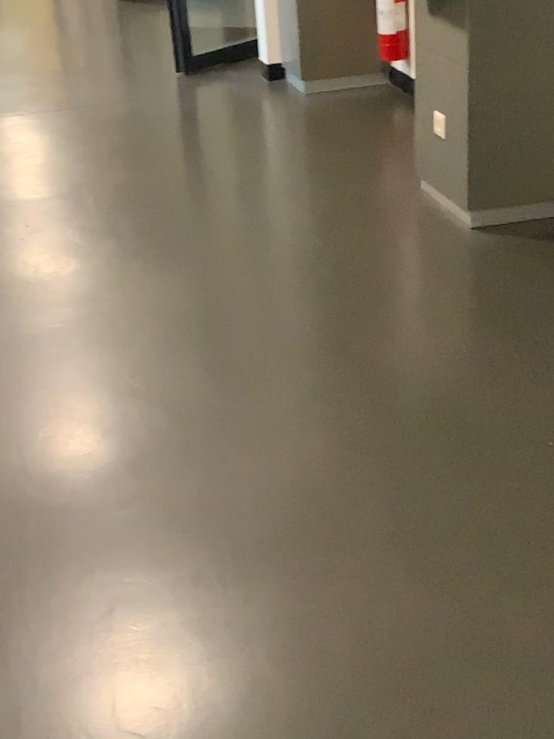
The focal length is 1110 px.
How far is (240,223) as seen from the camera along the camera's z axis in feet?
13.6

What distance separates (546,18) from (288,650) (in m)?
2.43

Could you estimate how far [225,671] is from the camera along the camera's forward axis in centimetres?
211

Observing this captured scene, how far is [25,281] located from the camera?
3806 mm

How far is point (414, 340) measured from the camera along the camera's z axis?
3.23m

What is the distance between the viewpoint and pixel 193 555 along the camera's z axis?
2425 mm

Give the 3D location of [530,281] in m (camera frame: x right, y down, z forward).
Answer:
(0.81, -0.28, 3.53)

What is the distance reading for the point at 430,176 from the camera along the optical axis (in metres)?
4.10

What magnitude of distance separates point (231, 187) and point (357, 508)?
2.25 meters

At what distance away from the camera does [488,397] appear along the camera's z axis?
2917mm

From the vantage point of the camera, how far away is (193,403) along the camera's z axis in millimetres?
2998

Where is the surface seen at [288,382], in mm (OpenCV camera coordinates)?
(32, 33, 3064)

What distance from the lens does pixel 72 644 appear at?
7.23 ft

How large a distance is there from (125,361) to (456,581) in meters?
1.32

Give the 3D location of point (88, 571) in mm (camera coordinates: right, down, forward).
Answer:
(-398, 424, 2403)
